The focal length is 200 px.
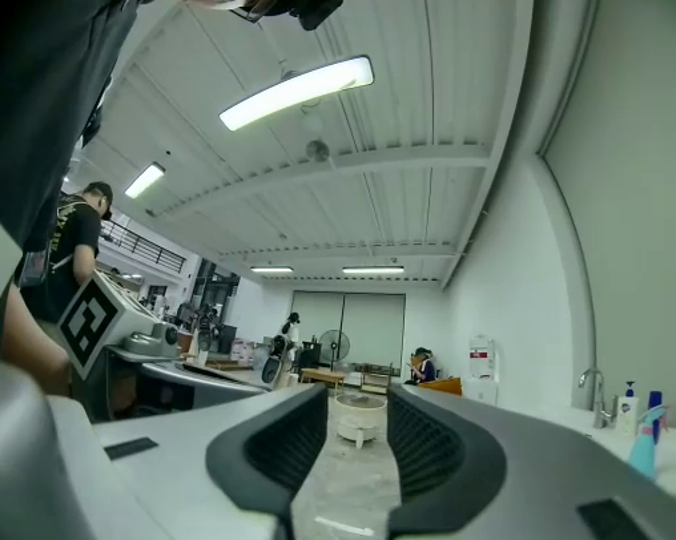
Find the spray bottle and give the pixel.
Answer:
(646,442)

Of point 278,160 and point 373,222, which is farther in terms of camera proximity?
point 373,222

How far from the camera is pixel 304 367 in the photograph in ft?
14.463

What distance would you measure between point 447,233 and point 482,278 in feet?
3.068

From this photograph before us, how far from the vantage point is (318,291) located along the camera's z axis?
5510 millimetres

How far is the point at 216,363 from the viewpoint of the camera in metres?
4.168

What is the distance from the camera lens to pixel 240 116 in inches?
48.65

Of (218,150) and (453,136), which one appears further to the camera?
(218,150)

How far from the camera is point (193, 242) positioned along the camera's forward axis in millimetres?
4064

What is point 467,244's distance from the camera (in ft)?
9.006

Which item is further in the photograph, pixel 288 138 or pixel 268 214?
pixel 268 214

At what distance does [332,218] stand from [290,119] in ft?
4.975

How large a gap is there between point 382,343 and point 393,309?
87.6 centimetres

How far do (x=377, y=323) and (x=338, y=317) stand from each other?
3.286ft

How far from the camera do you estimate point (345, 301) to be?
5189mm

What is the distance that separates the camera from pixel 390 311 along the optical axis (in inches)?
183.44

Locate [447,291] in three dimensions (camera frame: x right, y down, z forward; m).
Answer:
(2.562, 0.486, 4.255)

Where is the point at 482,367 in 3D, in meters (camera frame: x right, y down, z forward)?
(1.350, 0.906, 1.470)
